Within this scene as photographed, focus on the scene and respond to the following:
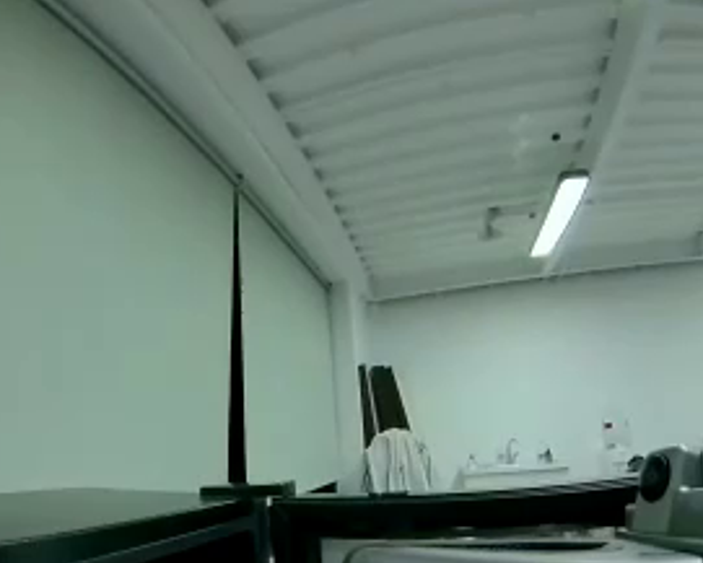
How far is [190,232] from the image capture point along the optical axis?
67.38 inches

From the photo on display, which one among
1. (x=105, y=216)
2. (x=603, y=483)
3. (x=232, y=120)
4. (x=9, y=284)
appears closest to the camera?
(x=603, y=483)

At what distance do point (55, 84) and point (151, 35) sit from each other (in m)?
0.497

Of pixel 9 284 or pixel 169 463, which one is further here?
pixel 169 463

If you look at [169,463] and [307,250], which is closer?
[169,463]

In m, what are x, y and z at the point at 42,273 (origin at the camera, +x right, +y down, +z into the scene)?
(-0.819, -0.067, 0.871)

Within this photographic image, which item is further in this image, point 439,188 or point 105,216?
point 439,188

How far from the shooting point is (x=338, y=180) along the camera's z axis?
303.3 centimetres

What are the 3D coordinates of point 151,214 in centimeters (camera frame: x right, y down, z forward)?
(-76.2, -29.8, 144.1)

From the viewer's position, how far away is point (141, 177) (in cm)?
142.2

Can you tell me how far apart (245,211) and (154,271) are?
1.001 metres

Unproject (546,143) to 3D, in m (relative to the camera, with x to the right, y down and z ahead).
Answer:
(1.404, -1.018, 2.882)

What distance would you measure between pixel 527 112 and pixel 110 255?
2.611 meters

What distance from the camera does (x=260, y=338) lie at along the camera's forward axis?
7.153 ft

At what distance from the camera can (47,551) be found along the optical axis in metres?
0.149

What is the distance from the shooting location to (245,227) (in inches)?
89.37

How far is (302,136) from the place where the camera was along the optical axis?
2575mm

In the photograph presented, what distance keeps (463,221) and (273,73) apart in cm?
222.8

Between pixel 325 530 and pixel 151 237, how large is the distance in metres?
1.374

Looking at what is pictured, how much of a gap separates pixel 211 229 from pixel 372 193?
162.7 cm

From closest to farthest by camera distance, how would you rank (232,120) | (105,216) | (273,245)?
(105,216)
(232,120)
(273,245)

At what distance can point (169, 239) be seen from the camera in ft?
5.038

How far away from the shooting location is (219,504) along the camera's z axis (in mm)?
316
